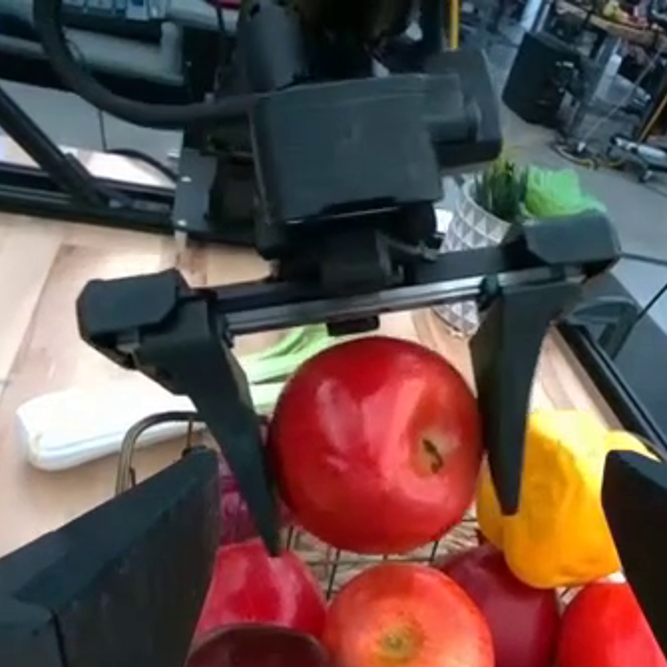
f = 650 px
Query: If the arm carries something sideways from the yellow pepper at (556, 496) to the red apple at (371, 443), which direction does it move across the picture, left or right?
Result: left
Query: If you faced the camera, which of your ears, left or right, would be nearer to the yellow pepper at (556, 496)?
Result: left
